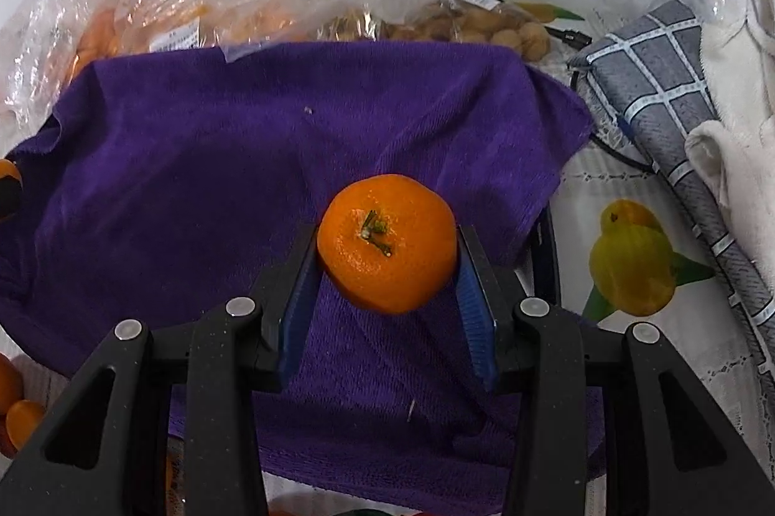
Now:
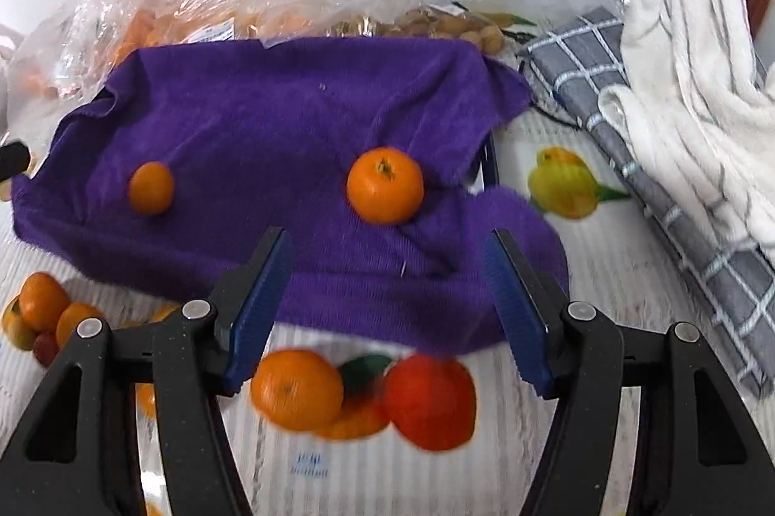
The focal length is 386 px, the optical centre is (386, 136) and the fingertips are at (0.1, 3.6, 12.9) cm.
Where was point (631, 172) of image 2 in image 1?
[725, 250]
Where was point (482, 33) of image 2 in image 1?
[522, 32]
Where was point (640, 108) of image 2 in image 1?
[740, 159]
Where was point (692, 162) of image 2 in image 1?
out of view
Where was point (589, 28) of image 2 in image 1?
[662, 31]
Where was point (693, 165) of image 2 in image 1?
out of view
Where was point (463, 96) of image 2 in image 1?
[502, 128]
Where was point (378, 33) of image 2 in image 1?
[383, 34]
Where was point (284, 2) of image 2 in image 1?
out of view
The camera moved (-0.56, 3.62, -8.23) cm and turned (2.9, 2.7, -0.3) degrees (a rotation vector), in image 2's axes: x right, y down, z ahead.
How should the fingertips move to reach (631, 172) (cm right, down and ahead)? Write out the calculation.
Same point in image 1: (725, 250)
Lens distortion: too large to triangulate
Estimated depth: about 20.6 cm
Right of the camera: about 15.4 cm
Down from the camera: about 2.2 cm
Offset = (right, down, depth) - fingertips = (15.4, 2.2, 20.6) - (0.1, 3.6, 12.9) = (15.3, -1.4, 7.7) cm
If I closed now, would that point be between the fingertips? no
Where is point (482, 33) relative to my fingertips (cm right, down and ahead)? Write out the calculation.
Same point in image 1: (522, 32)
Lens distortion: small
With the camera's turn undone = (522, 32) rotated by (-2.9, -2.7, 0.3) degrees = (501, 55)
Shift in y = 55 - 33 = 22 px
Pixels from centre = 55 - 136 = -81 px
Depth = (focal length * move down - pixels from centre * move ahead) / shift = (386 * 3.62 - (-81) * (-8.23)) / 22 = (1397.32 - 666.63) / 22 = 730.69 / 22 = 33.2 cm
Right of the camera: about 8.7 cm
Down from the camera: about -9.4 cm
Offset = (right, down, depth) - fingertips = (8.7, -9.4, 33.2) - (0.1, 3.6, 12.9) = (8.6, -13.0, 20.3) cm
If I closed now, would that point be between the fingertips? no
